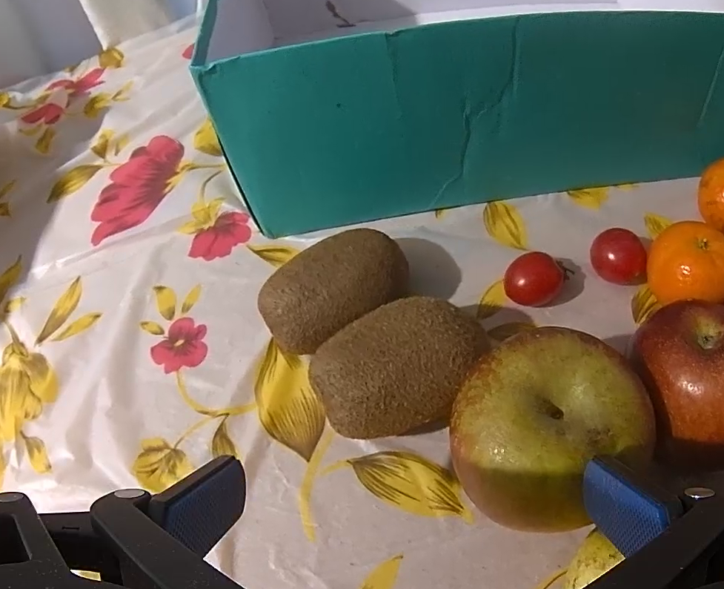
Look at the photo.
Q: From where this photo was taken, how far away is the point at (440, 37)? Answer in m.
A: 0.190m
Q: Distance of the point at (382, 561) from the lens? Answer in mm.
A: 196mm
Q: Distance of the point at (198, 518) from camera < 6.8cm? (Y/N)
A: N
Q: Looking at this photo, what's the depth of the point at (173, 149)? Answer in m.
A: 0.346m
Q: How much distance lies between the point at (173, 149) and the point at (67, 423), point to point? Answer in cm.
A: 18.8cm
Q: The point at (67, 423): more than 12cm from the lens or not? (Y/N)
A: Y
